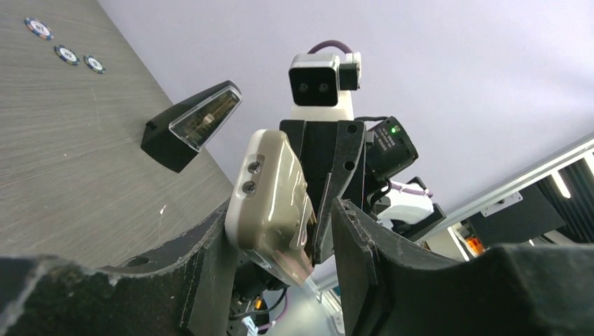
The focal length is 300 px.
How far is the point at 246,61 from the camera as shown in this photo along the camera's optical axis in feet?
2.485

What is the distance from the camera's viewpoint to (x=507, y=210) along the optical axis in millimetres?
915

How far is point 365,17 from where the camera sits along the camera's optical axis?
706 millimetres

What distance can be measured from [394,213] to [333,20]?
0.487 metres

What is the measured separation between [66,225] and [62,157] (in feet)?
0.344

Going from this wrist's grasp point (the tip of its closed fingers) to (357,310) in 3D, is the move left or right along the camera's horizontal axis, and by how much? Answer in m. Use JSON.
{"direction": "right", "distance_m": 0.022}

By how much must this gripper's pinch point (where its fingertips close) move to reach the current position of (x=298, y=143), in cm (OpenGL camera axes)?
(0.5, 3.9, -9.9)

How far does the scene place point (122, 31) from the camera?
767mm

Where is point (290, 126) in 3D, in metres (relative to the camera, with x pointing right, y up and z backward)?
(-0.006, 0.036, -0.257)

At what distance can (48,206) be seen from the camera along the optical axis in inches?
14.03

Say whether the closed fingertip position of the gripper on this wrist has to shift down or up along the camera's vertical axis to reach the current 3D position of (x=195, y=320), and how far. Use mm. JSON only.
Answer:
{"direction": "down", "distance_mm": 18}

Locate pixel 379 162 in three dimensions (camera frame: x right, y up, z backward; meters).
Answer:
(0.088, 0.006, -0.323)

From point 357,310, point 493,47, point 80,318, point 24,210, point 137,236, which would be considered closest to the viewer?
point 80,318

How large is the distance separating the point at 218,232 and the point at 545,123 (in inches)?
35.13

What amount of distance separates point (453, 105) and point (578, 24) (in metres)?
0.298

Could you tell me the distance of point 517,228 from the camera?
89.8 centimetres

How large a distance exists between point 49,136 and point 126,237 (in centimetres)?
17.2

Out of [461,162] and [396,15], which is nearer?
[396,15]

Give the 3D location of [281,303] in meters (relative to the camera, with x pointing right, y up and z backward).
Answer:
(-0.034, -0.304, -0.680)

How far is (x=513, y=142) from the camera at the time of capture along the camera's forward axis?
74.2 cm

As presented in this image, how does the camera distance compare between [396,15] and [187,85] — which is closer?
[396,15]

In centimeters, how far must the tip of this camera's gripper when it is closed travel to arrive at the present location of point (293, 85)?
15.1

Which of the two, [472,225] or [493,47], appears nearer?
[493,47]

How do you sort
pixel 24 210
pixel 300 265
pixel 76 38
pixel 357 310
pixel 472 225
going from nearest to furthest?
pixel 357 310 → pixel 300 265 → pixel 24 210 → pixel 76 38 → pixel 472 225

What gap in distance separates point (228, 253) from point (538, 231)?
1.069 metres

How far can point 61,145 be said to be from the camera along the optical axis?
1.367 ft

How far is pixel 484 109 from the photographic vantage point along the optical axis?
73.0cm
